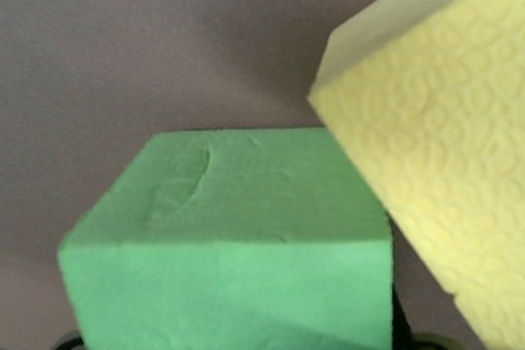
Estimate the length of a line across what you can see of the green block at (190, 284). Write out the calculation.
Real size ≈ 6.1 cm
Edges: (66, 284), (392, 284)
Apparent size = 392 − 66 = 326 px
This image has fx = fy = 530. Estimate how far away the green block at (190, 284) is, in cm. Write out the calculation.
Depth = focal length × real size / apparent size = 530 × 6.1 / 326 = 9.9 cm
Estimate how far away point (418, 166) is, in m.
0.083
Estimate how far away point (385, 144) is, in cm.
8.2
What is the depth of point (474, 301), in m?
0.088
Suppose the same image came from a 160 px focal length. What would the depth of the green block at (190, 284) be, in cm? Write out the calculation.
Depth = focal length × real size / apparent size = 160 × 6.1 / 326 = 3.0 cm
